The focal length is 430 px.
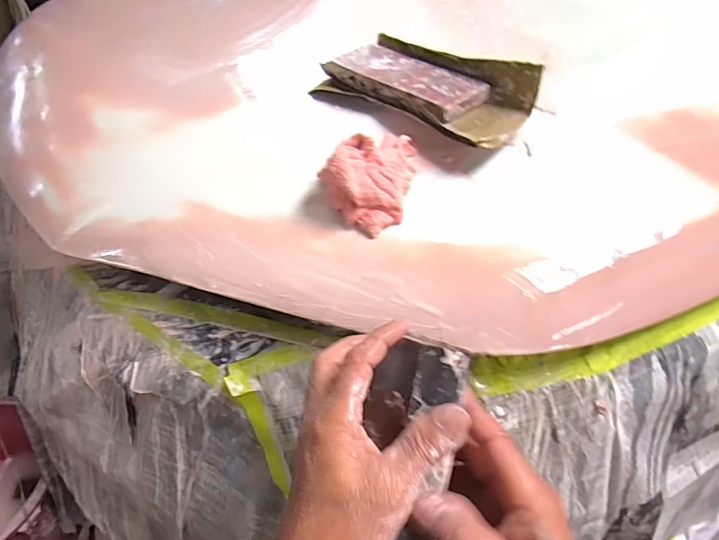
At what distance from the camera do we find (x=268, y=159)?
1.512 ft

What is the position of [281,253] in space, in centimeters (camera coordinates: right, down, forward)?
(-7.1, -1.5, 39.8)

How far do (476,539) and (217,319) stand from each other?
0.978 ft

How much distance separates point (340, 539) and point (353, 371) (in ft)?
0.285

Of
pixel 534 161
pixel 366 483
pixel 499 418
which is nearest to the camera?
pixel 366 483

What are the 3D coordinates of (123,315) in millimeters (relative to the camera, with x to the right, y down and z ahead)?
(-249, 48, 456)

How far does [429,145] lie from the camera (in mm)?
450

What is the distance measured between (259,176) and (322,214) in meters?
0.089

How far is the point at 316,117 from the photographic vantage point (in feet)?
1.607

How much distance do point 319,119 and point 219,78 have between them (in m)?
0.162

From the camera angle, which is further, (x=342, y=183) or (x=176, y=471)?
(x=176, y=471)

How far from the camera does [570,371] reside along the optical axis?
37.2 cm

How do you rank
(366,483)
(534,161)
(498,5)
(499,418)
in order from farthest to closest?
(498,5) > (534,161) > (499,418) > (366,483)

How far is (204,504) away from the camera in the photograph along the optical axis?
0.455m

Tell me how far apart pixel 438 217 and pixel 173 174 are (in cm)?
27.3

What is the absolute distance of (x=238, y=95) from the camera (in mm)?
524

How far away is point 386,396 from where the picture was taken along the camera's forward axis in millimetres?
296

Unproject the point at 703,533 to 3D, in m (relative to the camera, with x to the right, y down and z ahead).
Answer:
(0.550, 0.420, 0.693)

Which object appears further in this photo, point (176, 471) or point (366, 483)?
point (176, 471)

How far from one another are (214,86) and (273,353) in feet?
1.140

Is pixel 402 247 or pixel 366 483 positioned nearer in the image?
pixel 366 483

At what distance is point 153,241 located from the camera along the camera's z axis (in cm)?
41.7

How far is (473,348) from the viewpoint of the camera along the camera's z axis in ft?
1.127
